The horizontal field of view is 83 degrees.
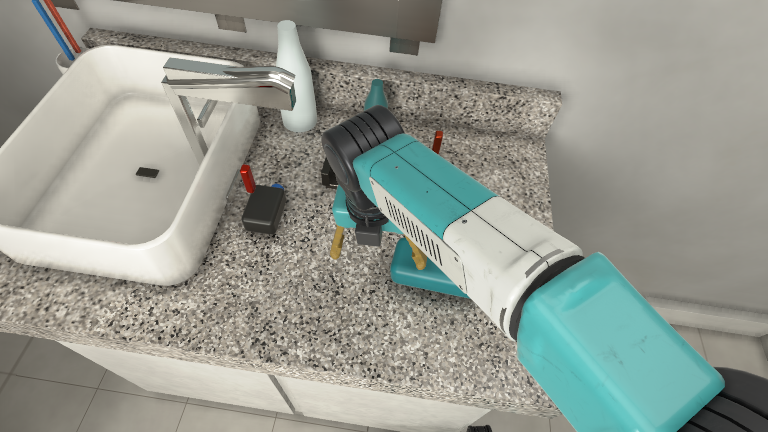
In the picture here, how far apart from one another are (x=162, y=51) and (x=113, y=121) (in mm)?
191

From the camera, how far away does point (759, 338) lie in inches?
65.20

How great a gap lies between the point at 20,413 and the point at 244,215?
1259 mm

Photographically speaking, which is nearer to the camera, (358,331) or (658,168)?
(358,331)

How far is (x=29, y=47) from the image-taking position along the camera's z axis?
102.0 cm

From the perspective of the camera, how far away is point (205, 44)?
36.96 inches

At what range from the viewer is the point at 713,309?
1.58 metres

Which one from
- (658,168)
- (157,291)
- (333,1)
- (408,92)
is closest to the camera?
(157,291)

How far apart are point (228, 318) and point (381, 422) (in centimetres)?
71.8

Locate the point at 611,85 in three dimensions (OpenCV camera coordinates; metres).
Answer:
(0.466, -0.268, 0.889)

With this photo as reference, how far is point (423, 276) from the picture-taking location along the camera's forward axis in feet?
2.33

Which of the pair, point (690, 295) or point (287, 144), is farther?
point (690, 295)

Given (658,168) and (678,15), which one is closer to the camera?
(678,15)

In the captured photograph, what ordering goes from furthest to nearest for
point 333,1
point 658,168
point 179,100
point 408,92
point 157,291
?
point 658,168 → point 408,92 → point 333,1 → point 157,291 → point 179,100

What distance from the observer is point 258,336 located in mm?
696

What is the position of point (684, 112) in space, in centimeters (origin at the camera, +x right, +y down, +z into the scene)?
(63.6, -21.9, 91.8)

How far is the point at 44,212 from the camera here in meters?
0.79

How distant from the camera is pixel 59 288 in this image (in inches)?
28.41

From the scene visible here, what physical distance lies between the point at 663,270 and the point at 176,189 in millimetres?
1475

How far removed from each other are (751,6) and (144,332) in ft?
3.72

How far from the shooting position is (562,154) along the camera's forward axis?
3.502ft

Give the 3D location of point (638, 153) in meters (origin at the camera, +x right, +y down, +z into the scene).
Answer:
(0.605, -0.149, 1.031)

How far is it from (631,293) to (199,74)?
1.934 feet
